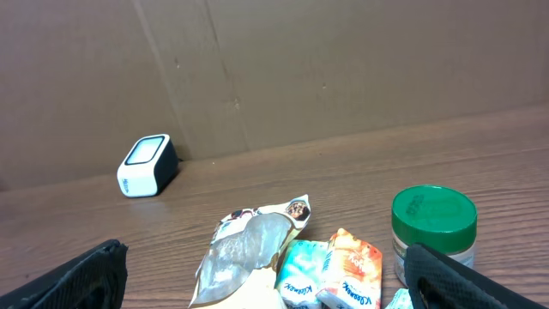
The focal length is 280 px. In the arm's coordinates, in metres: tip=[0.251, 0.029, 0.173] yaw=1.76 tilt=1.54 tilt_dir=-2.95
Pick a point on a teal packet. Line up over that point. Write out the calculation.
Teal packet: pixel (298, 280)
Going straight down, the gripper lands: below the picture
Gap right in the picture ≈ -0.011 m
Gap up in the picture ≈ 0.123 m
Picture right, in the arm's axes = (cos(yaw), sin(yaw)) = (cos(1.76), sin(1.76)) = (-0.188, 0.982)
Picture up, in the arm's axes = (-sin(yaw), cos(yaw)) = (-0.982, -0.188)
Move = gap right * picture right + gap up * picture up = -0.011 * (-0.188, 0.982) + 0.123 * (-0.982, -0.188) = (-0.119, -0.034) m
Target = tip + move = (0.251, 0.029) + (-0.119, -0.034) = (0.132, -0.005) m
Distance to move = sqrt((-0.119)^2 + (-0.034)^2) = 0.124 m
Lined up before moving (within 0.02 m)? 0.124 >= 0.02, so no
